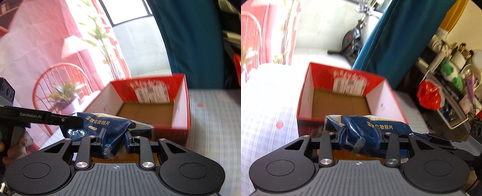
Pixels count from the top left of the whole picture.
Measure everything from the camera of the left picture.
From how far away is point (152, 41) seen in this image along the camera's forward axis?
64.47 inches

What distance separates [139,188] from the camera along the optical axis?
0.040 m

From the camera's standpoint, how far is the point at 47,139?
537mm

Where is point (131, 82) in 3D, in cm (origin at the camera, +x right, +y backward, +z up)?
(6.2, -42.6, 9.0)

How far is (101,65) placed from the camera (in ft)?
2.750

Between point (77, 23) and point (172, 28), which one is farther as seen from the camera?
point (77, 23)

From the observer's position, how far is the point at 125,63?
1.074 meters

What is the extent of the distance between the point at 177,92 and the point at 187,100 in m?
0.148

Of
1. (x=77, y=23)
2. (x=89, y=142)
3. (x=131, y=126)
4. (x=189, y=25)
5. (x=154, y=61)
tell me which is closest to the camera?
(x=89, y=142)

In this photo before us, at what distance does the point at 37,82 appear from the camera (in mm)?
471

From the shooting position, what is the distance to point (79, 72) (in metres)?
0.686

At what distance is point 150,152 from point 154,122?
31.7 cm

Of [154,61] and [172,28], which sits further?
[154,61]

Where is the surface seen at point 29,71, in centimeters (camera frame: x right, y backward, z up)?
(-43.6, -42.9, 17.2)

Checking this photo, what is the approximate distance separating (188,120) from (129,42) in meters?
1.945

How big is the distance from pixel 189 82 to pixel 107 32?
2.576 ft

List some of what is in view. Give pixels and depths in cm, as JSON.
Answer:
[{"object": "box", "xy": [186, 105], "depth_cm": 21.6}, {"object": "pack", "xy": [96, 123], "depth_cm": 16.1}, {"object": "checked-cloth counter", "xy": [210, 120], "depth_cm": 27.0}]

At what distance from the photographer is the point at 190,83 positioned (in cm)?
43.9
